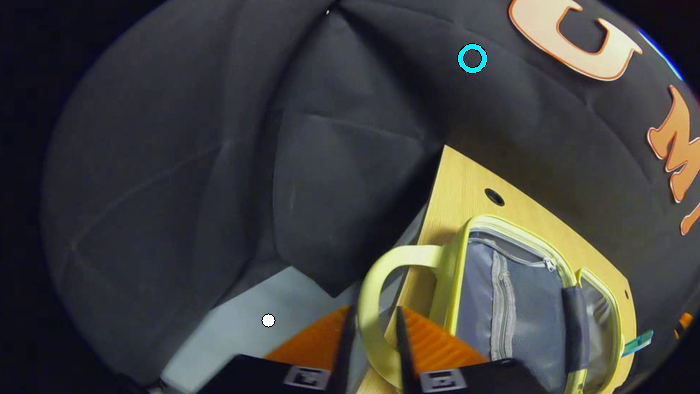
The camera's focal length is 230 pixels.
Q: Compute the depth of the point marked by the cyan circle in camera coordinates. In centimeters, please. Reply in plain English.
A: Its depth is about 34.3cm.
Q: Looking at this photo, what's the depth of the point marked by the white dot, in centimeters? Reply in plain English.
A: The depth is 66.3cm.
